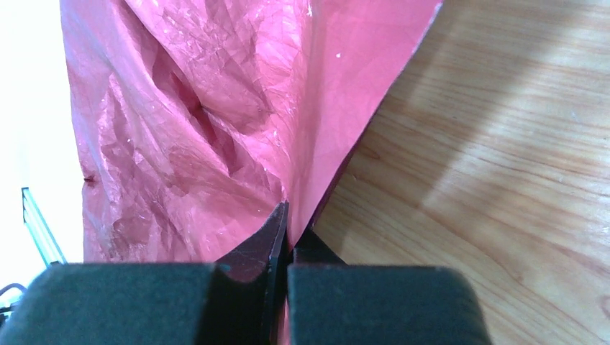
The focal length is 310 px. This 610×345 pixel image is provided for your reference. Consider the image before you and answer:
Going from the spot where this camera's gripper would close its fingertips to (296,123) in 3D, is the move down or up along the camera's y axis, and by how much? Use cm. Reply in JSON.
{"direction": "up", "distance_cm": 4.1}

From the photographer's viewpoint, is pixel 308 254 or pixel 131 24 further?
pixel 131 24

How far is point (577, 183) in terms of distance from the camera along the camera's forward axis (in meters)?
0.089

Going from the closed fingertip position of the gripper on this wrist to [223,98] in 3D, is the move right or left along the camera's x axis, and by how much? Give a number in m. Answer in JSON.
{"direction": "left", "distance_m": 0.034}

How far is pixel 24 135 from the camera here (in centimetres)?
53.3

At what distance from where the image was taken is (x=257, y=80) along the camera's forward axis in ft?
0.500

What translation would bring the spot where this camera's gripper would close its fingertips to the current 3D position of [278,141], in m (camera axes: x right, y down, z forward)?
(-0.006, -0.034, 0.003)

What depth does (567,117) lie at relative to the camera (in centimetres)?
8.9

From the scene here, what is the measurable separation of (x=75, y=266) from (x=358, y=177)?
11.2cm

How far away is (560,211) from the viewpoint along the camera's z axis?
9.2 centimetres

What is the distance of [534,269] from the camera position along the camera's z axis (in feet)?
0.321

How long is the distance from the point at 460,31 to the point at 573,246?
0.076 meters

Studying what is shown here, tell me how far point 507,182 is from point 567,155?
0.056 ft

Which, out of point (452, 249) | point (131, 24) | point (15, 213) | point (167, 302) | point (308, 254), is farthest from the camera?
point (15, 213)

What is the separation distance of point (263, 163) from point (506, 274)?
11.0 centimetres

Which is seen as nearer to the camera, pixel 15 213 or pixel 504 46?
pixel 504 46

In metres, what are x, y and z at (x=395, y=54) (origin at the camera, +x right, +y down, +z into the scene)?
(0.034, -0.043, 0.113)

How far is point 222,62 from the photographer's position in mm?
157

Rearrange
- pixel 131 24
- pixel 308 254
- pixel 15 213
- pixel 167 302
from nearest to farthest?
pixel 167 302, pixel 308 254, pixel 131 24, pixel 15 213

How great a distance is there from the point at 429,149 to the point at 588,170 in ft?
0.146

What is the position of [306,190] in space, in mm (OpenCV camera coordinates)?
(1, 8, 120)

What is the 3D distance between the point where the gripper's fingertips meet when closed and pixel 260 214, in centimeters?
2.0

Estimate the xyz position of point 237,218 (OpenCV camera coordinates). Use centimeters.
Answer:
(-3.5, 2.6, 16.9)

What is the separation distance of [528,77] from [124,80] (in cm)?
19.3

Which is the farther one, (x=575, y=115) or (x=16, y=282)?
(x=16, y=282)

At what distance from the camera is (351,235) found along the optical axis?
0.458 ft

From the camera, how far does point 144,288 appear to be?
0.104 feet
